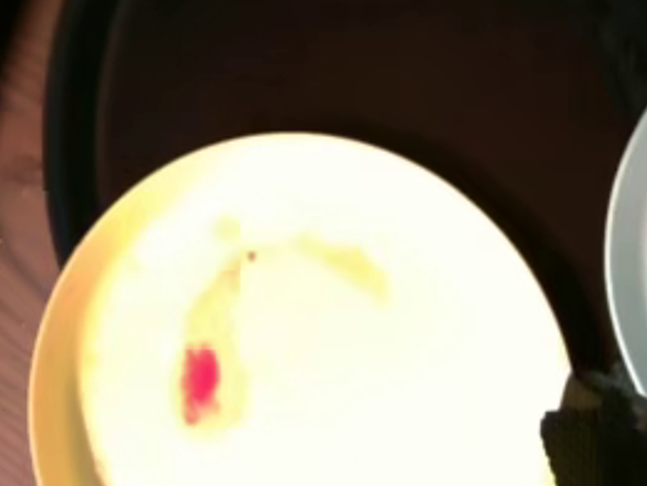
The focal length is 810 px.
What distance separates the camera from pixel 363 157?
292 millimetres

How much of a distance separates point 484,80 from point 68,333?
18.2cm

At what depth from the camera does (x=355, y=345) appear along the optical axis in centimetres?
29.8

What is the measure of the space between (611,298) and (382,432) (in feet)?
0.28

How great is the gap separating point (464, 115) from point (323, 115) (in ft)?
0.17

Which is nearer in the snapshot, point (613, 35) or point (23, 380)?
point (613, 35)

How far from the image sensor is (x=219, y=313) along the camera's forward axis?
309 millimetres

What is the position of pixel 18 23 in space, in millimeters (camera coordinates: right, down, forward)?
(-144, -104, 358)

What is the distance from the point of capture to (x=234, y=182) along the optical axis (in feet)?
1.00

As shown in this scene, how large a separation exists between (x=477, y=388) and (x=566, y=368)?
0.03m

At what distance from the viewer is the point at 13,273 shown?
1.168 feet

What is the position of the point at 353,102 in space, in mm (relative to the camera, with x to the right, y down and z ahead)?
(10, -53, 310)

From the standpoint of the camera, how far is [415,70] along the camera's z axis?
304 mm

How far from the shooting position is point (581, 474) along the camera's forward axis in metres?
0.10

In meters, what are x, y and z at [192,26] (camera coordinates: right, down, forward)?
(-0.055, -0.091, 0.329)

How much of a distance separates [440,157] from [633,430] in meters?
0.21

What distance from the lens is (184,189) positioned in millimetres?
306

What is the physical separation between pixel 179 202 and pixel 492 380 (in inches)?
4.95

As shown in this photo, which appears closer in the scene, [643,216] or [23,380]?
[643,216]

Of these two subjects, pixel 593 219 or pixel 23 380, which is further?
pixel 23 380

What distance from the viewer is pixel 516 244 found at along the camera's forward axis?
11.53 inches
